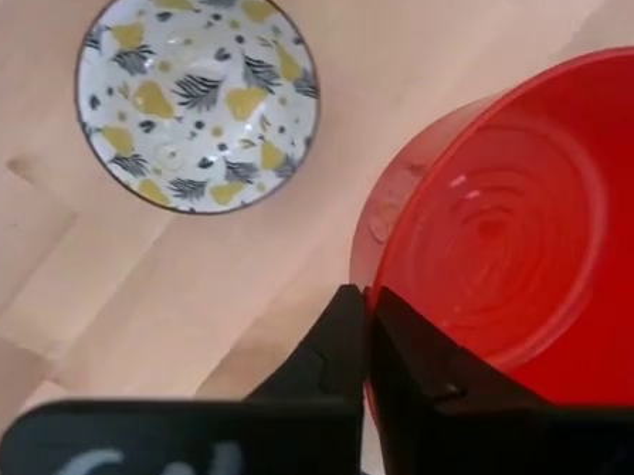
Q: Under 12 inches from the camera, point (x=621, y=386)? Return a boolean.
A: true
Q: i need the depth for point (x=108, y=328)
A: Measured from the camera, point (x=108, y=328) is 12.5 inches away.
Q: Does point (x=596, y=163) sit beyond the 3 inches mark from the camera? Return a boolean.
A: true
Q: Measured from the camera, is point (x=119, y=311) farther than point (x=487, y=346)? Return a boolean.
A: true
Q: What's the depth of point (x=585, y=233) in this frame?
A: The camera is separated from point (x=585, y=233) by 6.0 inches.
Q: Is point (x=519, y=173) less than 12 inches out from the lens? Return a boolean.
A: true
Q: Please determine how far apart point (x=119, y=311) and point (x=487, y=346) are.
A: distance from point (x=119, y=311) to point (x=487, y=346) is roughly 10.0 inches
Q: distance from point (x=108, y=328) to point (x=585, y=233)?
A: A straight line from point (x=108, y=328) to point (x=585, y=233) would be 11.6 inches long.
